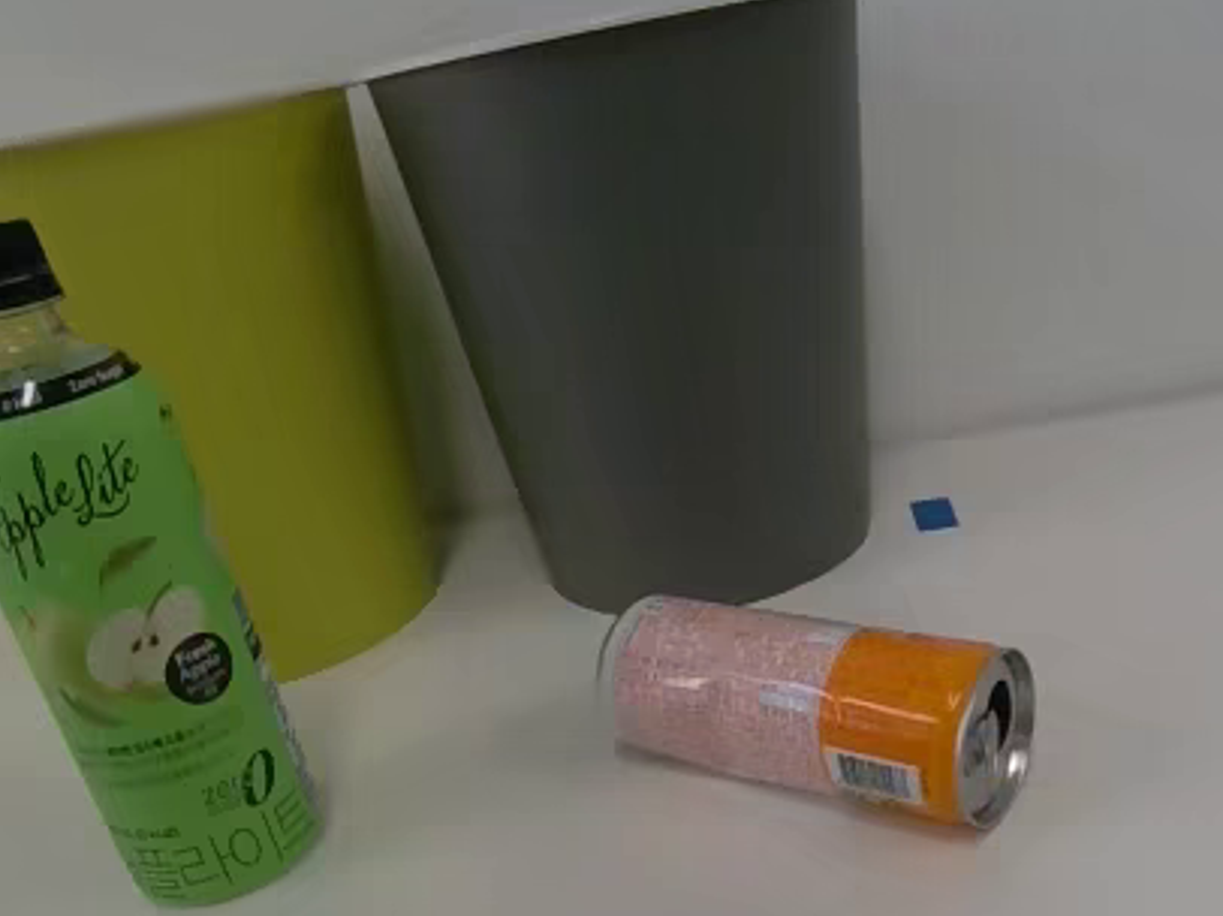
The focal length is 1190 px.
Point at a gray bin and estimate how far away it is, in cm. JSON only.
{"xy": [658, 293], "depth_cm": 43.6}
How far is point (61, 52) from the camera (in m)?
0.553
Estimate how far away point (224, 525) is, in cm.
47.5
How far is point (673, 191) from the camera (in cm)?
41.8
